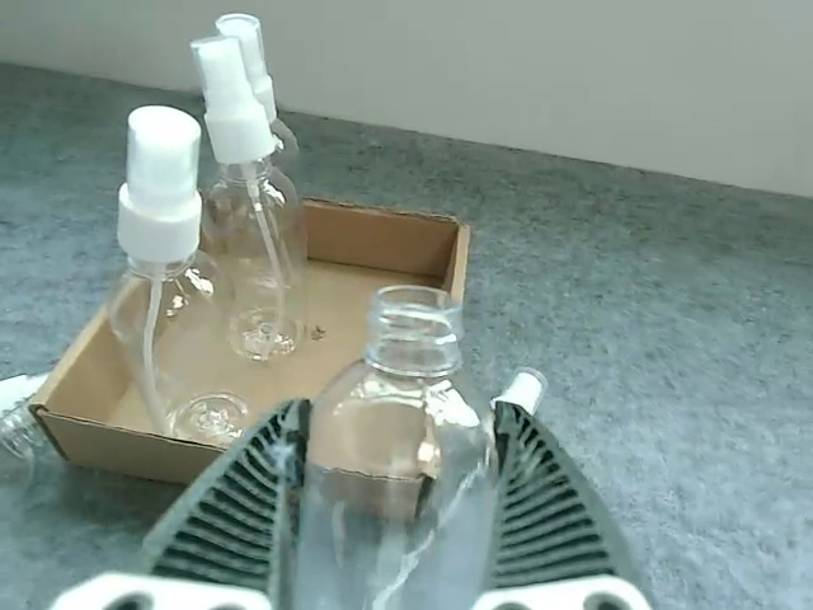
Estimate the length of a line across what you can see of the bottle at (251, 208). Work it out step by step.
Real span: about 14.8 cm
Endpoints: (234, 37), (267, 360)
Apparent span = sqrt((267 - 234)^2 + (360 - 37)^2) = 325 px
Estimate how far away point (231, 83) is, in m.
0.205
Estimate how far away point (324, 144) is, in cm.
43.9
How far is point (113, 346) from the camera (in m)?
0.247
